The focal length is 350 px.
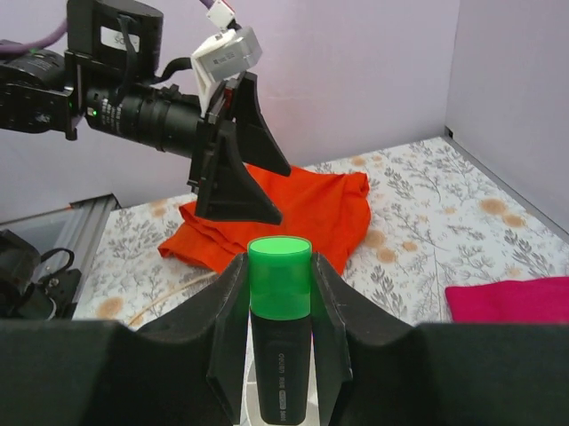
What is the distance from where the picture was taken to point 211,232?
1.782 ft

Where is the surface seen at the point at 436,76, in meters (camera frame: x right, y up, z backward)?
(0.309, 0.285, -0.703)

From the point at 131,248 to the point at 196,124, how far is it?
0.367 metres

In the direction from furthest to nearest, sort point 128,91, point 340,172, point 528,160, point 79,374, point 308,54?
point 340,172 → point 308,54 → point 528,160 → point 128,91 → point 79,374

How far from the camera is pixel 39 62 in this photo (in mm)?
299

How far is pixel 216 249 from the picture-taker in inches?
20.31

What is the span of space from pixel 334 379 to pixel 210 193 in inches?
10.40

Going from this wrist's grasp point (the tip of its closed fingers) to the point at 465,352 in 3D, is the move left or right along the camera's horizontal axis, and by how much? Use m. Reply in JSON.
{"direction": "right", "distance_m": 0.018}

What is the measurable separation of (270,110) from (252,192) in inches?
15.86

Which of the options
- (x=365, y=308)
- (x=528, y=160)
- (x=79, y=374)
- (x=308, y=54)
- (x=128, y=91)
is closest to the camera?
(x=79, y=374)

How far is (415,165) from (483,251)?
237 mm

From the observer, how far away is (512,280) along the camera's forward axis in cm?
40.5

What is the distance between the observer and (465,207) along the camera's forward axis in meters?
0.557

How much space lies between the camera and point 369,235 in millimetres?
541

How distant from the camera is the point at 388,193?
61.2 centimetres

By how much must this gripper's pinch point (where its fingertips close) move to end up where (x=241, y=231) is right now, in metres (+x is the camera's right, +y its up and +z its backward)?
(-0.066, -0.003, -0.390)

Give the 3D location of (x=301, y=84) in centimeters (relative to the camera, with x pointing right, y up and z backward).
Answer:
(3.2, 25.2, -66.4)

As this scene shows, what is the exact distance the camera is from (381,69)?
26.53 inches

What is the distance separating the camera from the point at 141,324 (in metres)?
0.476

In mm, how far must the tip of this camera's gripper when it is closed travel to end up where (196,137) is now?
201

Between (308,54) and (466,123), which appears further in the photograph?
(466,123)

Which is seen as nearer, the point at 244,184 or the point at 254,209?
the point at 244,184

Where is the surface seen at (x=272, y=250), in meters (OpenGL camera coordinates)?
(-0.005, -0.013, -0.134)

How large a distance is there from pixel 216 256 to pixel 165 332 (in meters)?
0.446

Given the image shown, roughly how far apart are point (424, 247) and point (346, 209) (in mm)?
126

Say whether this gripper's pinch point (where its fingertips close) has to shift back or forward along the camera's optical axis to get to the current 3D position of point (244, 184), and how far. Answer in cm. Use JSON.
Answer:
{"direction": "forward", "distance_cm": 17.1}

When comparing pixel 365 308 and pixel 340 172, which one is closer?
pixel 365 308
